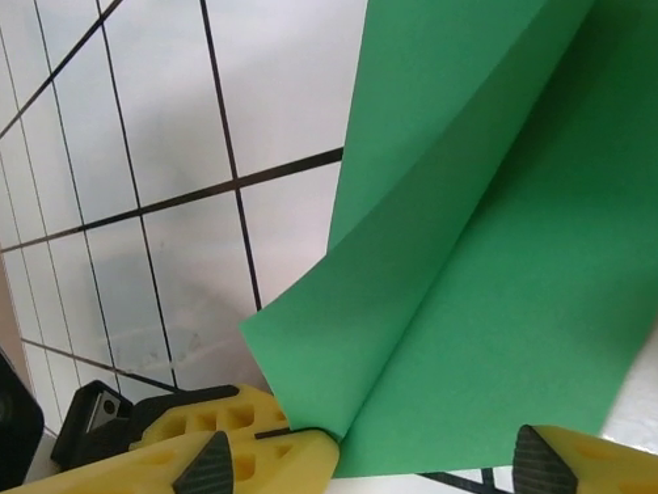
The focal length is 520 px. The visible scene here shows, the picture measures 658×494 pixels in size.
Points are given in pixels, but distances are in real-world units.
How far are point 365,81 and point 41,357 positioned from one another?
0.521 meters

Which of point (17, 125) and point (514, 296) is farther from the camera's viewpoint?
point (17, 125)

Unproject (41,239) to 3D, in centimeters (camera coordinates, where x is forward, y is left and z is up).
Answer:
(45.2, 24.3, 0.6)

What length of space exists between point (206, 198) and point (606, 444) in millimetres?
187

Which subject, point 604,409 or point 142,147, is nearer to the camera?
point 604,409

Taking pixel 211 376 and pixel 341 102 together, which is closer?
pixel 341 102

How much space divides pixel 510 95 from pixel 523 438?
2.49 inches

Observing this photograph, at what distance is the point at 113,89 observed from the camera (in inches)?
11.13

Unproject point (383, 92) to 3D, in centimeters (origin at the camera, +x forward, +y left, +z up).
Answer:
(14.3, -1.5, 4.3)

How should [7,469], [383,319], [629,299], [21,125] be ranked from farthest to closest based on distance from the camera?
[21,125] → [7,469] → [383,319] → [629,299]

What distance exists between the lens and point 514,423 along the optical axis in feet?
0.420

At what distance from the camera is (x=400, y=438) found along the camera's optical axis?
160 mm

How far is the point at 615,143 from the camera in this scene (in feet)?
0.328

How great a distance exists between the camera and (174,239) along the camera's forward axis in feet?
0.847

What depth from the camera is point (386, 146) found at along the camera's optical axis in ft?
0.479

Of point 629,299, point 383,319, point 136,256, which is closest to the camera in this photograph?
point 629,299

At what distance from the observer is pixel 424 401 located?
15.0 centimetres

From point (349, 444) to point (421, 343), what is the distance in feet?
0.171

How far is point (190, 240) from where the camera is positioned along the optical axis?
0.245 meters

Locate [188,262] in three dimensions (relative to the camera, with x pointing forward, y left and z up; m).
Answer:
(0.252, 0.067, -0.008)

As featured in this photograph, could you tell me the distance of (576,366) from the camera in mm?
113

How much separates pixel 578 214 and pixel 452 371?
0.056 metres

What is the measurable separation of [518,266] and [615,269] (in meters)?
0.022
